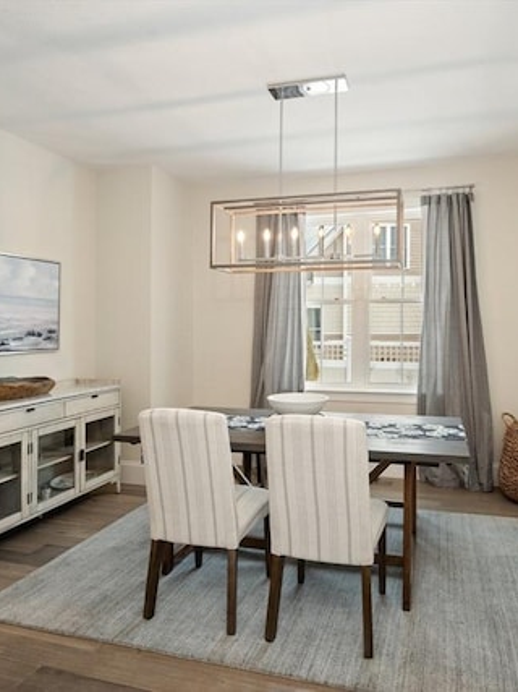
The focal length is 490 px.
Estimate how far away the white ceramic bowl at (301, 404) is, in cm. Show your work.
Edge pixels: (267, 401), (327, 401)
Physical size ≈ 34.7 cm
Size in the image = 327 − 267 = 60 px
Depth = focal length × physical size / size in the image = 490 × 34.7 / 60 = 283.4 cm
